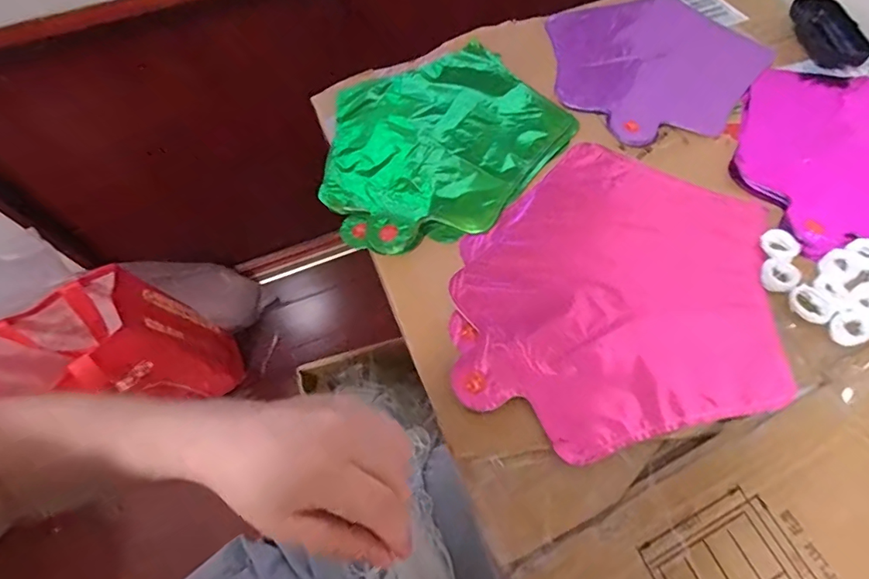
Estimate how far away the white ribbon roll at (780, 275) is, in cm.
35.9
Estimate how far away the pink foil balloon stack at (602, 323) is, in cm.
37.2
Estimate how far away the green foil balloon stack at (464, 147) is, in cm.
46.5
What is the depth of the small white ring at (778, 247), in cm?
37.2
